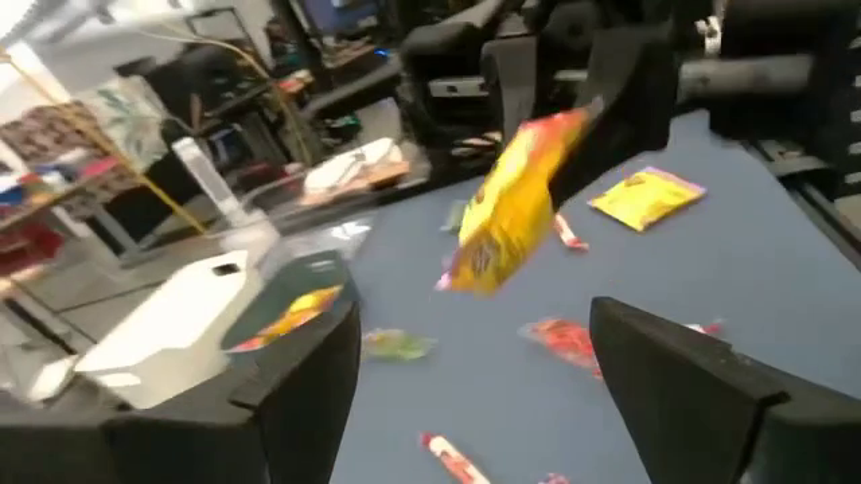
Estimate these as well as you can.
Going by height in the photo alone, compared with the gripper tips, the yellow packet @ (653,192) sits higher.
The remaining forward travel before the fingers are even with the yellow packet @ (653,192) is 34.1 centimetres.
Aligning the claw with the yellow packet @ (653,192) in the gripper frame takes 21.3 centimetres to the right and 4.4 centimetres down.
